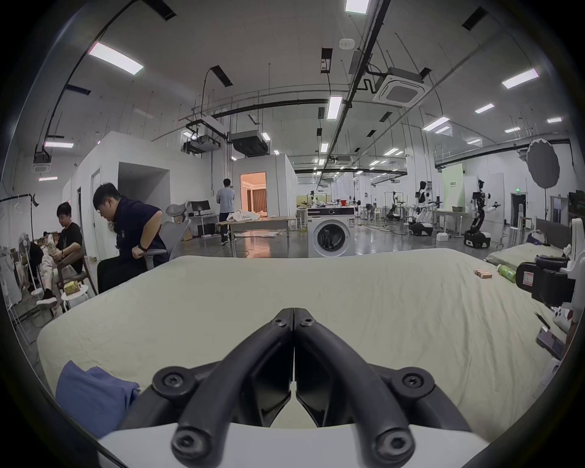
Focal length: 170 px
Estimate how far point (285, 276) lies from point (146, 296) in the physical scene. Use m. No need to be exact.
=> about 0.6 m
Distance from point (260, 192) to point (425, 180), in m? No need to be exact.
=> about 7.0 m
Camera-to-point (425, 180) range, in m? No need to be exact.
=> about 5.4 m
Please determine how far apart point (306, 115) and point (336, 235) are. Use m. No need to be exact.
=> about 7.1 m
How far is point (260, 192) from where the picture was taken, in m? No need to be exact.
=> about 7.2 m
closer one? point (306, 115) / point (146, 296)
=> point (146, 296)
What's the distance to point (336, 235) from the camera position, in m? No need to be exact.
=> about 2.2 m
